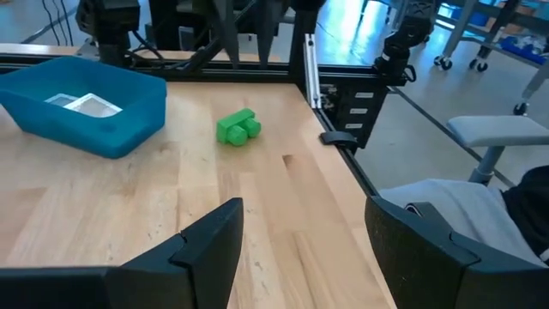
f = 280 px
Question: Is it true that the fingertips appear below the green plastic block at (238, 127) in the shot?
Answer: yep

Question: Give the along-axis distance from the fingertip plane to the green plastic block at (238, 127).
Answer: 29.1 centimeters

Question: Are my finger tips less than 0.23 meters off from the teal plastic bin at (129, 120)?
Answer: nope

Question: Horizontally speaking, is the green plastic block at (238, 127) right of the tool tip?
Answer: nope

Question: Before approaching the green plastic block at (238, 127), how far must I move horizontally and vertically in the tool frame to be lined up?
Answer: 6.6 centimeters left, 4.0 centimeters down

